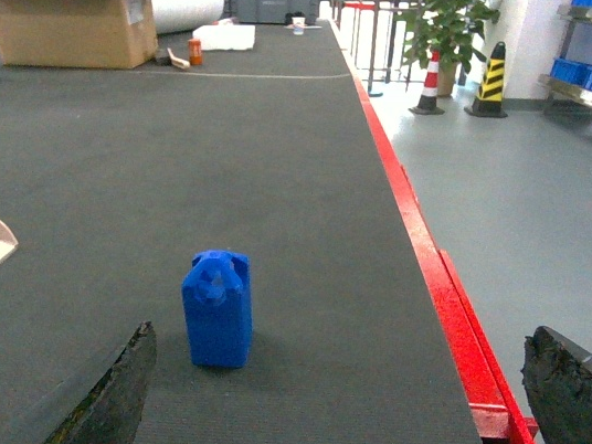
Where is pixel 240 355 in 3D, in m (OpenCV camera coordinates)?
(-0.044, 0.104, 0.346)

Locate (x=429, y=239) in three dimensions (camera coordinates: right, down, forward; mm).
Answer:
(161, 21, 546)

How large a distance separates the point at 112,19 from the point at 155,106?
52.8cm

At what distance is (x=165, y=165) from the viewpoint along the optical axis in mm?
740

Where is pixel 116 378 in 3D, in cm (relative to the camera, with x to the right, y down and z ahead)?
(-4.0, 3.5, 9.9)

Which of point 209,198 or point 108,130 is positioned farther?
point 108,130

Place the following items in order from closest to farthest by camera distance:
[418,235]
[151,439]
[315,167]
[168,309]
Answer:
[151,439] → [168,309] → [418,235] → [315,167]

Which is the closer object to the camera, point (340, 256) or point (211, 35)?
point (340, 256)

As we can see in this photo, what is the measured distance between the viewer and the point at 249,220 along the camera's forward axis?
0.575 metres

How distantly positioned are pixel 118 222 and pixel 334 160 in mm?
374

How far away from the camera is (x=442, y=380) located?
1.146 ft

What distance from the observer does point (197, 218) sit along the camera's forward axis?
0.580m

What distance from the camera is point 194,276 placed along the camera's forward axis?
1.044 feet

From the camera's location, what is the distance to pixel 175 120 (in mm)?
961

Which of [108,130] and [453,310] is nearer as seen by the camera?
[453,310]

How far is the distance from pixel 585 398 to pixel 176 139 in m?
0.850

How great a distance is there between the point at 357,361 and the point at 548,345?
0.281m

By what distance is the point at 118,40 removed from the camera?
4.608 feet

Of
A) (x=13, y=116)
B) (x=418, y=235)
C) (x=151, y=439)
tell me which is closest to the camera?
(x=151, y=439)

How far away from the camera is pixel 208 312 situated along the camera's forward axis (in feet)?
1.066

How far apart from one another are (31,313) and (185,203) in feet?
0.827

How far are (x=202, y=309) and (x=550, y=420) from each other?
0.267 m

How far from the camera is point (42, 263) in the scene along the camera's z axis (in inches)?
18.84
